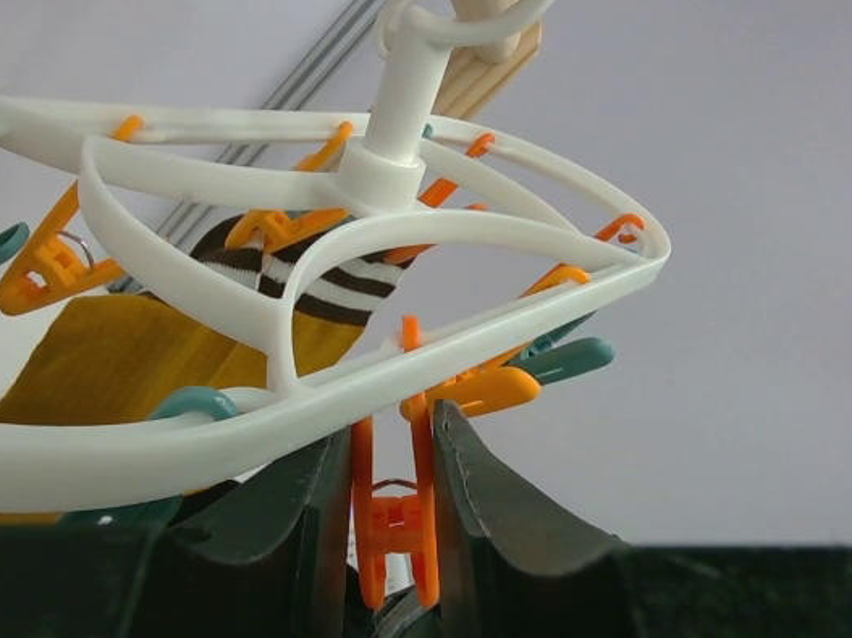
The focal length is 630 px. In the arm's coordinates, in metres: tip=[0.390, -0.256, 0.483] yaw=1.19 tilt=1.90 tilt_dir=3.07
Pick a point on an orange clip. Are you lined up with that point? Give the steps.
Orange clip: at (395, 537)
Going straight down, the gripper lands at: (390, 416)
Error right in the picture ≈ 0.011 m
Error up in the picture ≈ -0.022 m
Picture right, in the arm's axes = (cos(yaw), sin(yaw)) = (cos(1.19), sin(1.19)) = (0.372, 0.928)
Picture up, in the arm's axes = (-sin(yaw), cos(yaw)) = (-0.928, 0.372)
Move = error right × picture right + error up × picture up = 0.011 × (0.372, 0.928) + (-0.022) × (-0.928, 0.372) = (0.025, 0.002) m
Goal = tip + move = (0.390, -0.256) + (0.025, 0.002) = (0.415, -0.254) m
Distance to move = √(0.025² + 0.002²) = 0.025 m
Lined up (within 0.02 m)? 0.025 ≥ 0.02, so no
